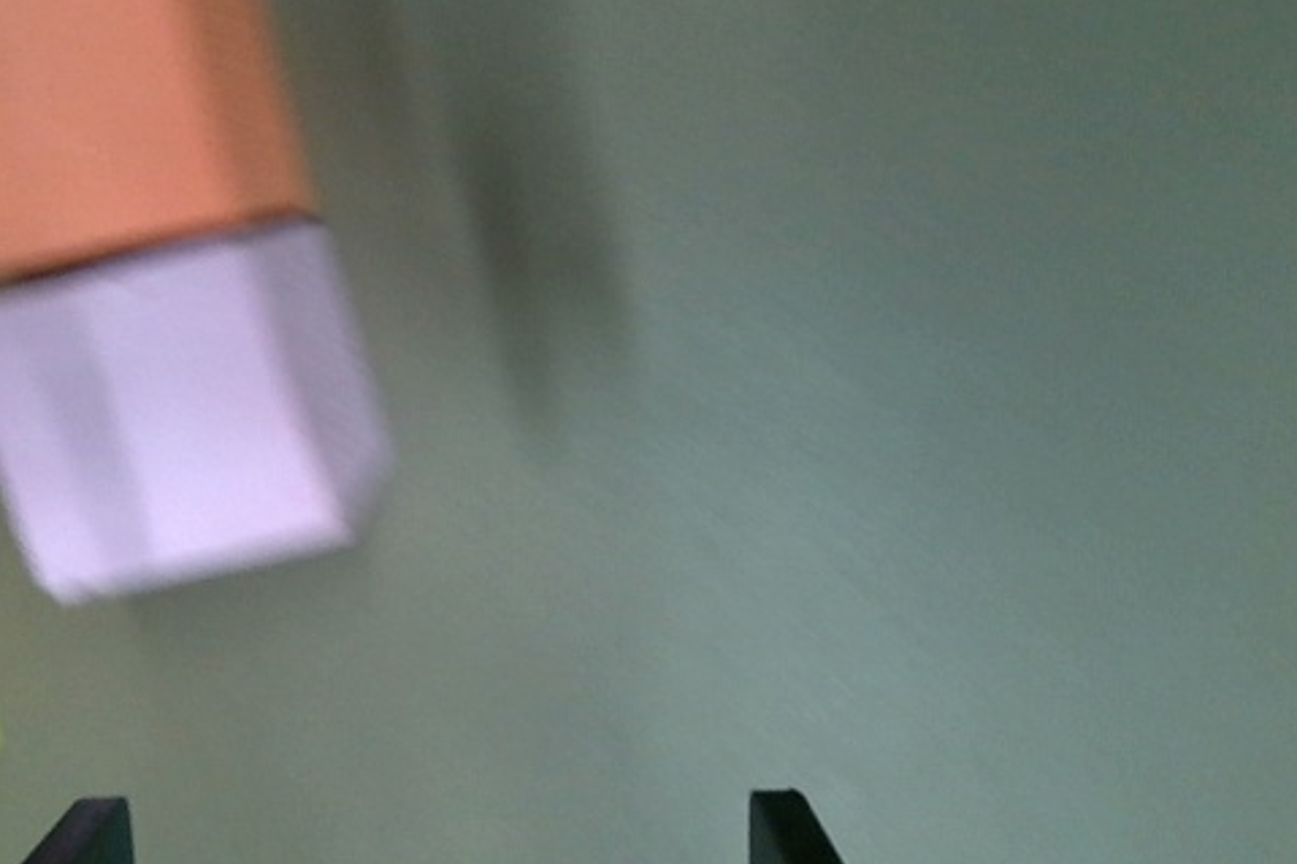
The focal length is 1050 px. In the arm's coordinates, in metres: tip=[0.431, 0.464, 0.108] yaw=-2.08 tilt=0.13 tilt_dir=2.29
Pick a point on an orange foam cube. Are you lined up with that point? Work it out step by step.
Orange foam cube: pixel (69, 55)
Where the gripper would land: (484, 557)
Gap right in the picture ~ -0.070 m
Gap up in the picture ~ 0.118 m
Picture right, in the arm's axes = (cos(yaw), sin(yaw)) = (cos(-2.08), sin(-2.08)) = (-0.487, -0.873)
Picture up, in the arm's axes = (-sin(yaw), cos(yaw)) = (0.873, -0.487)
Move = gap right * picture right + gap up * picture up = -0.070 * (-0.487, -0.873) + 0.118 * (0.873, -0.487) = (0.137, 0.004) m
Target = tip + move = (0.431, 0.464) + (0.137, 0.004) = (0.568, 0.468) m
Distance to move = sqrt(0.137**2 + 0.004**2) = 0.137 m
Lined up (within 0.02 m)? 0.137 >= 0.02, so no
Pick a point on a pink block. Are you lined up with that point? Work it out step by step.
Pink block: pixel (171, 404)
Where the gripper would land: (484, 557)
Gap right in the picture ~ -0.058 m
Gap up in the picture ~ 0.052 m
Picture right, in the arm's axes = (cos(yaw), sin(yaw)) = (cos(-2.08), sin(-2.08)) = (-0.487, -0.873)
Picture up, in the arm's axes = (-sin(yaw), cos(yaw)) = (0.873, -0.487)
Move = gap right * picture right + gap up * picture up = -0.058 * (-0.487, -0.873) + 0.052 * (0.873, -0.487) = (0.074, 0.025) m
Target = tip + move = (0.431, 0.464) + (0.074, 0.025) = (0.505, 0.489) m
Distance to move = sqrt(0.074**2 + 0.025**2) = 0.078 m
Lined up (within 0.02 m)? 0.078 >= 0.02, so no
